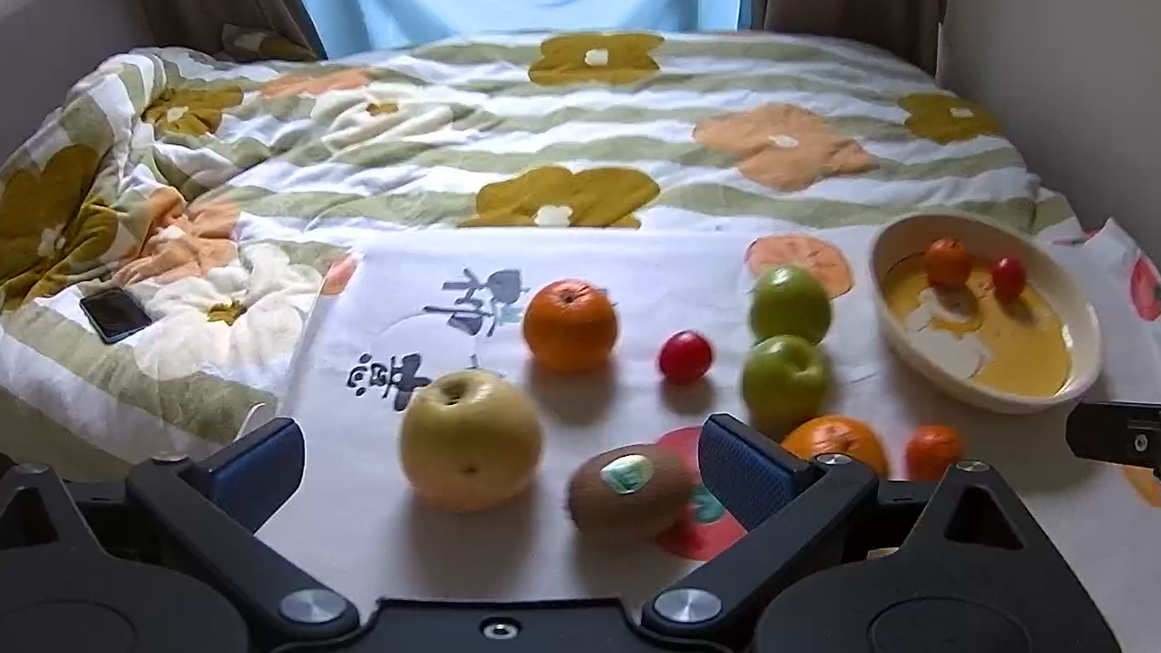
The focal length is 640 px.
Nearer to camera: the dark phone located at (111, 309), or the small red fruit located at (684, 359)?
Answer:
the small red fruit
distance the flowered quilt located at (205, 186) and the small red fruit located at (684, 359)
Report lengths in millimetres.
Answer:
952 millimetres
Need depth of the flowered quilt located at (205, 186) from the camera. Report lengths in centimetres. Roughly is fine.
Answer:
104 centimetres
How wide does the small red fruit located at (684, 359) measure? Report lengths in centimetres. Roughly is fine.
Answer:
3 centimetres
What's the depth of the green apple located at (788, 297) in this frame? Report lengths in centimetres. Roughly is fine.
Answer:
35 centimetres
